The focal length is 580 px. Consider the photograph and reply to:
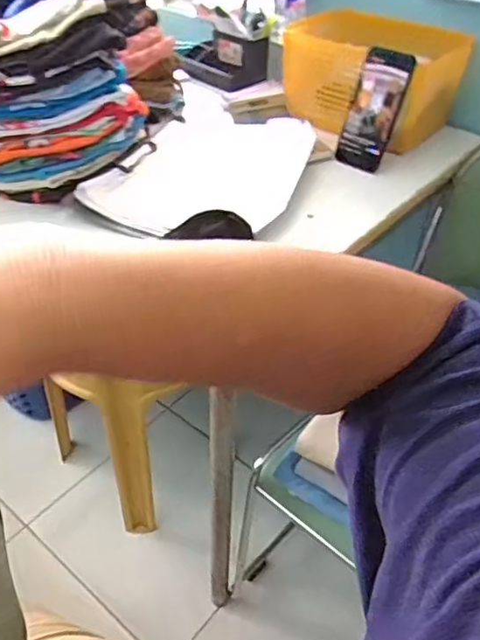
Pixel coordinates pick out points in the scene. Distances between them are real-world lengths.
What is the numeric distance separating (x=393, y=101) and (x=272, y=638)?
88.2 cm

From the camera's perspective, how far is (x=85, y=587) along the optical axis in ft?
3.652

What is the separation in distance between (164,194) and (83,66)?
186 mm

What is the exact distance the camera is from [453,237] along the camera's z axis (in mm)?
1043

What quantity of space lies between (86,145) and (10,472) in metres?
0.808

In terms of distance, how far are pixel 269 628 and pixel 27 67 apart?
937 millimetres

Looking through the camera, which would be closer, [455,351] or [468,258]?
[455,351]

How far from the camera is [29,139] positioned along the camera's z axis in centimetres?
69.4

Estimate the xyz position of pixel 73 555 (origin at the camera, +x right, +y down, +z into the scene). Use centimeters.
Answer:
(-33.5, 47.4, 115.9)

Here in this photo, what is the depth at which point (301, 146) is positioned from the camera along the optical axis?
83.8cm

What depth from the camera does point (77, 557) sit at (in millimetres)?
1158

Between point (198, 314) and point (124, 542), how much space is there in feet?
3.565

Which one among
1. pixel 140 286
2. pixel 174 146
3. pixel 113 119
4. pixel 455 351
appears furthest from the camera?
pixel 174 146

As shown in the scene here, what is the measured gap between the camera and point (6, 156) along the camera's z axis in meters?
0.699

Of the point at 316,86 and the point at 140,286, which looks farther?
the point at 316,86

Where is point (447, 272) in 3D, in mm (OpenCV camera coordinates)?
(388, -90, 1083)

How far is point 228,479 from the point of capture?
0.789 meters

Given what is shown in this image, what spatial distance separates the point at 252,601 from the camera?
1039 millimetres

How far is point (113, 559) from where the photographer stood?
1.158 metres

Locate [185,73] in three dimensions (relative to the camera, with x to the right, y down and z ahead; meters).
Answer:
(-0.104, -0.472, 1.097)

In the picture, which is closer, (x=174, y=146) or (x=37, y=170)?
(x=37, y=170)

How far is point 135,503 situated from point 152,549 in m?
0.124

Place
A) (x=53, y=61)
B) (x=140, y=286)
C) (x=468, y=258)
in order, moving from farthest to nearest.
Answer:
(x=468, y=258) > (x=53, y=61) > (x=140, y=286)
